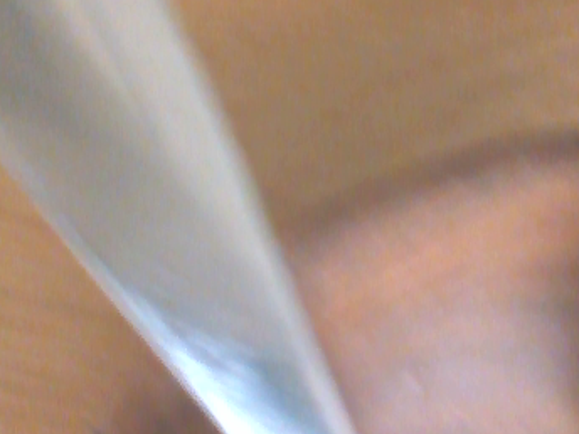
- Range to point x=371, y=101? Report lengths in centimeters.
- 20.3 cm
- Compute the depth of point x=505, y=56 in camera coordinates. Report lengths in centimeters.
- 20.9 cm
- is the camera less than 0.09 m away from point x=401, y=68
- no
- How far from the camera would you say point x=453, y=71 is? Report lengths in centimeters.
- 20.7 cm
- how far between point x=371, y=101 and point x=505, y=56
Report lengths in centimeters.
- 3.1 cm
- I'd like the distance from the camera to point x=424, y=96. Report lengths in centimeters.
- 20.5 cm
